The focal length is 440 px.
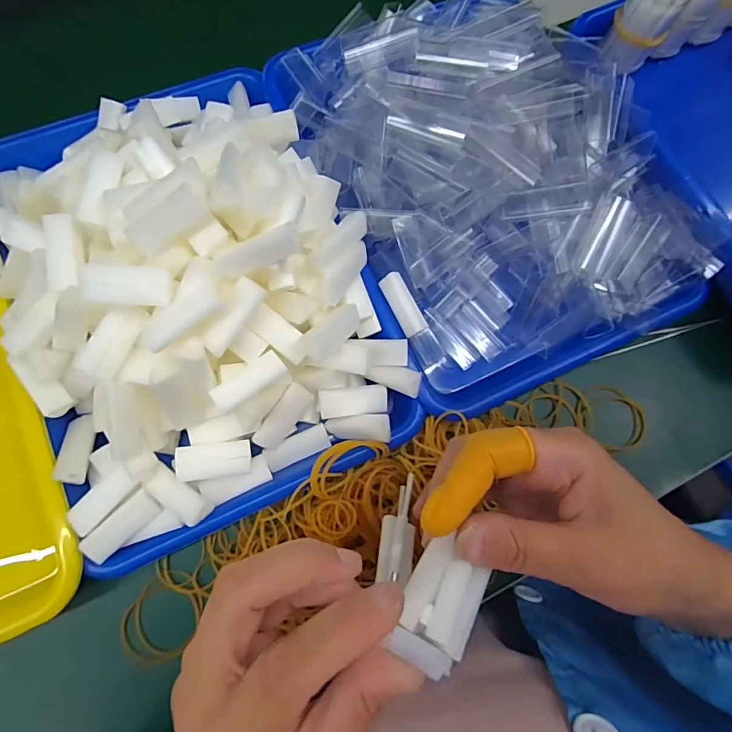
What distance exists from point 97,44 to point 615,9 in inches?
69.60

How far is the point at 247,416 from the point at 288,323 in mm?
61

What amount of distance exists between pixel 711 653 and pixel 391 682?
163 mm

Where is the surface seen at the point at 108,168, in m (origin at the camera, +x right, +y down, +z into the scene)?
(-0.153, -0.118, 0.247)

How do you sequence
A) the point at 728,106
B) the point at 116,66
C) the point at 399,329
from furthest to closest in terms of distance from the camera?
the point at 116,66, the point at 728,106, the point at 399,329

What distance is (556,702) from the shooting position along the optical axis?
0.241 metres

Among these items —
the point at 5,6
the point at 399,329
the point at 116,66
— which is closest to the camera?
the point at 399,329

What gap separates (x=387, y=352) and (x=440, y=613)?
157mm

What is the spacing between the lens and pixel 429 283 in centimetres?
34.0

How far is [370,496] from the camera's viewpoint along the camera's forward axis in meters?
0.296

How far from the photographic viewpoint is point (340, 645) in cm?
14.0

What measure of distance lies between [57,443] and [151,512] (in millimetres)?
77

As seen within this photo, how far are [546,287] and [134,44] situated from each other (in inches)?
75.34

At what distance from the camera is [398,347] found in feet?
1.002

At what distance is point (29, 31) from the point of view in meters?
1.249

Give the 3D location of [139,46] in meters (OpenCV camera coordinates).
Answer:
(-0.850, -1.199, 1.533)

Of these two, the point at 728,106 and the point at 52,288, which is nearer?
the point at 52,288

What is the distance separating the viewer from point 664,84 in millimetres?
462

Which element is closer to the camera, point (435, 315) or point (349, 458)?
point (349, 458)

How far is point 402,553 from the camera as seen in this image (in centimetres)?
20.9

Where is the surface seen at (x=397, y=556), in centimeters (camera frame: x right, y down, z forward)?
(1.4, 8.5, 20.9)

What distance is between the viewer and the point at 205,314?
0.243 metres

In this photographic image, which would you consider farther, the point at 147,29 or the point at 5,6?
the point at 147,29
